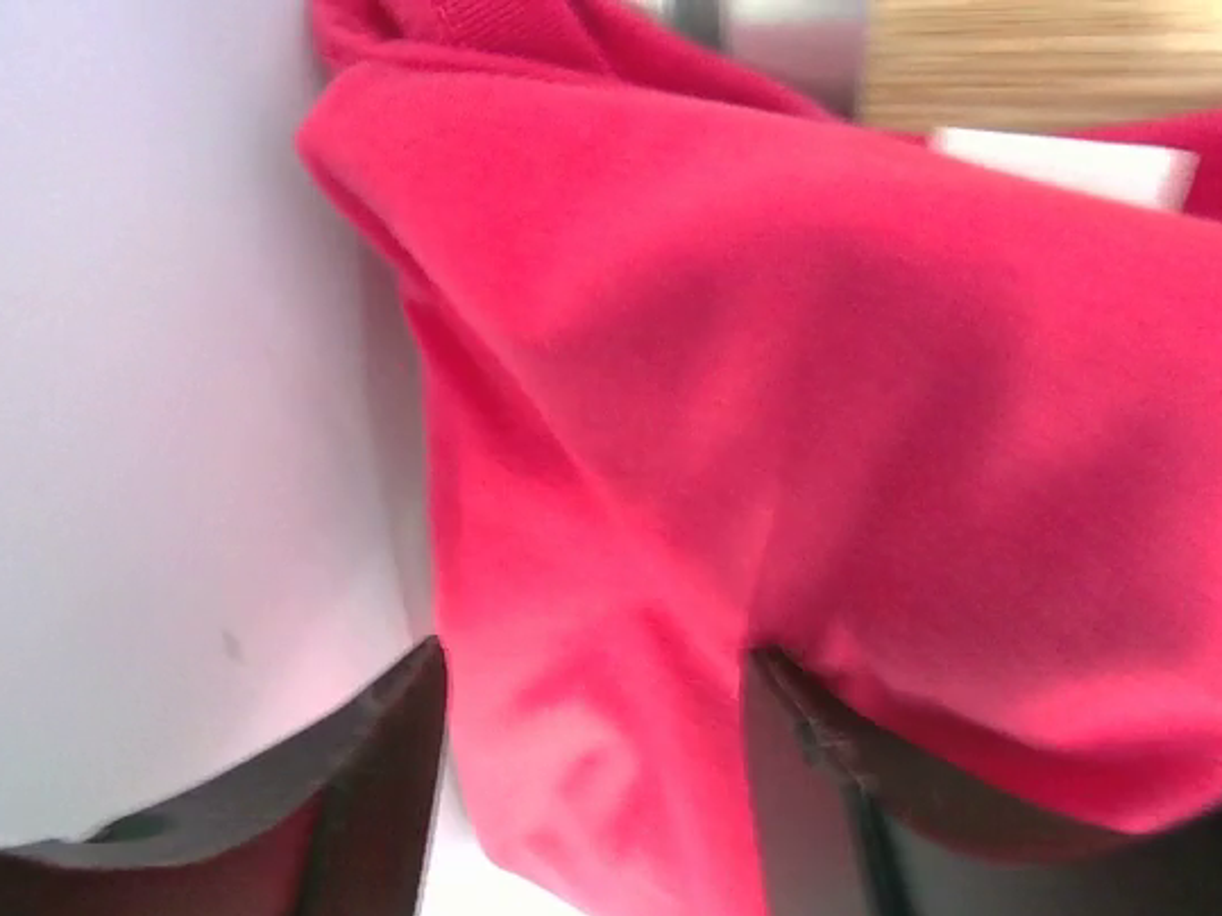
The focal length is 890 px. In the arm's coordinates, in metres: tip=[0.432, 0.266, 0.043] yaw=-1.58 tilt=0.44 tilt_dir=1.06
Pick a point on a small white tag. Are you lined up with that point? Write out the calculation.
Small white tag: at (1143, 175)
Where the gripper would land: (612, 641)
Offset right in the picture ≈ 0.055 m
Offset up in the picture ≈ 0.083 m
Picture right, in the arm's axes = (cos(yaw), sin(yaw)) = (cos(-1.58), sin(-1.58)) = (-0.009, -1.000)
Picture up, in the arm's axes = (-sin(yaw), cos(yaw)) = (1.000, -0.009)
Move = offset right × picture right + offset up × picture up = 0.055 × (-0.009, -1.000) + 0.083 × (1.000, -0.009) = (0.083, -0.056) m
New position = tip + move = (0.432, 0.266) + (0.083, -0.056) = (0.515, 0.210) m
Distance to move = √(0.083² + (-0.056)²) = 0.100 m
Lined up (within 0.02 m)? 0.100 ≥ 0.02, so no
